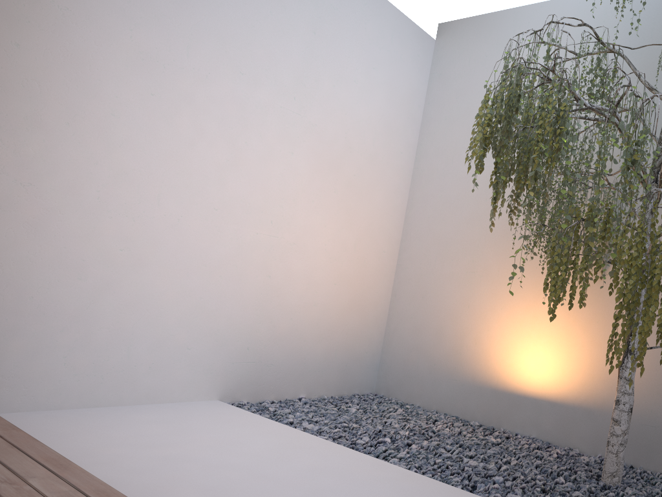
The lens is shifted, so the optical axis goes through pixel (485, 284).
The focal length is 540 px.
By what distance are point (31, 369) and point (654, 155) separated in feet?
10.3

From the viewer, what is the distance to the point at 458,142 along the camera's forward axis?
4.67 m

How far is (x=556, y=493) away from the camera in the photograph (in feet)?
9.02

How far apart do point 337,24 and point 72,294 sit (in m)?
2.53

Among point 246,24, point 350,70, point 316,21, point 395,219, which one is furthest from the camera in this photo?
point 395,219

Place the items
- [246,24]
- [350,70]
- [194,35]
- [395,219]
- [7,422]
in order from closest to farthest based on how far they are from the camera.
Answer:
[7,422] → [194,35] → [246,24] → [350,70] → [395,219]

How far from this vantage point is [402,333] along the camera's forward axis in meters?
4.72

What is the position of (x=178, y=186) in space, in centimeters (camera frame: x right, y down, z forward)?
(-181, -58, 320)

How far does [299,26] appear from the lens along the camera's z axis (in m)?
3.76

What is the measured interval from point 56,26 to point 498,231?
2.90 meters

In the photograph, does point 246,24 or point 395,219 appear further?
point 395,219

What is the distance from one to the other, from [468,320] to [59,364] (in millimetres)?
2595

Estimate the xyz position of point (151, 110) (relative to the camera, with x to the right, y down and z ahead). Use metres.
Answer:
(-1.87, -0.97, 3.03)

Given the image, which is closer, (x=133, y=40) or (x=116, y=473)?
(x=116, y=473)

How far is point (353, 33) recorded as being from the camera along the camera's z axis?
4165 millimetres

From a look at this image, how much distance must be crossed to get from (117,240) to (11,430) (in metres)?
1.27

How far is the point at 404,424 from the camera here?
380cm

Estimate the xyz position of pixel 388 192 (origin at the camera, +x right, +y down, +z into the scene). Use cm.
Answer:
(-83, -80, 467)

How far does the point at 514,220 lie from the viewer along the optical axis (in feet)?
14.0

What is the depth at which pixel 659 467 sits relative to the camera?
11.3 feet

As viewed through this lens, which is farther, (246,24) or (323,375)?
(323,375)

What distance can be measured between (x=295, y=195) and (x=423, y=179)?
1.27 metres

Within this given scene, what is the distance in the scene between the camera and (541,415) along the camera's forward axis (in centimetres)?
393
